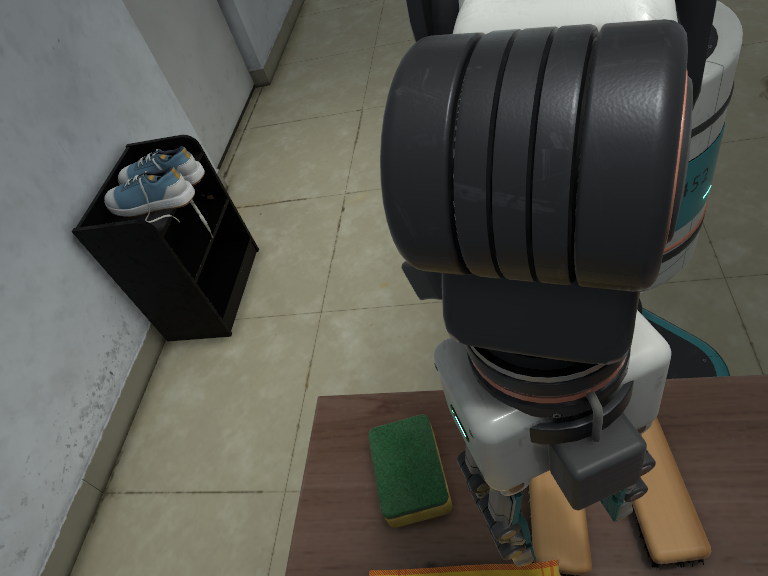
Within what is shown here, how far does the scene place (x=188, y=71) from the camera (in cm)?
244.3

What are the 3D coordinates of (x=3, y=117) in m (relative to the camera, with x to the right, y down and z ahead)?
(-0.949, -0.425, 1.436)

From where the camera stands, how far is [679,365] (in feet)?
4.135

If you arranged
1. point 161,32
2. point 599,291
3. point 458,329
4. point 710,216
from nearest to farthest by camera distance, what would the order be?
point 599,291 → point 458,329 → point 710,216 → point 161,32

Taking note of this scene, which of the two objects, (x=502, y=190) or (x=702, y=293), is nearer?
(x=502, y=190)

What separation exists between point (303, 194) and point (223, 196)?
43.7cm

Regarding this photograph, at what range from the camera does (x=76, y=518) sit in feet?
5.028

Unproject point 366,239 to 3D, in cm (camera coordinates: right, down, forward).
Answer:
(-6.3, -17.5, 207.6)

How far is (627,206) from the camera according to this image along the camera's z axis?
0.129 metres

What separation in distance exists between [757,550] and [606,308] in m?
0.434

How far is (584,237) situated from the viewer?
0.449 feet

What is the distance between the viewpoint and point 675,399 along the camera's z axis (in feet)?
1.879

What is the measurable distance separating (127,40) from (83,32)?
215mm

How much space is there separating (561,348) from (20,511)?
1.599 meters

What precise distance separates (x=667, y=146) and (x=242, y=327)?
6.221ft

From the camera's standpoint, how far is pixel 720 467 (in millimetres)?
521

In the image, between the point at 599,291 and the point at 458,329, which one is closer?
the point at 599,291

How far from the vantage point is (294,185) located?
2.404m

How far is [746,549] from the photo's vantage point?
0.475 meters

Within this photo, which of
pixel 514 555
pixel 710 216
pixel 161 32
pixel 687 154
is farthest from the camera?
pixel 161 32

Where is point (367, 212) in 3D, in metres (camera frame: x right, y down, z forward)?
(-0.062, -0.285, 2.175)

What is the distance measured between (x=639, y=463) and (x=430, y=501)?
33.7 cm

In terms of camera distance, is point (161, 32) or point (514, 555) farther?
point (161, 32)
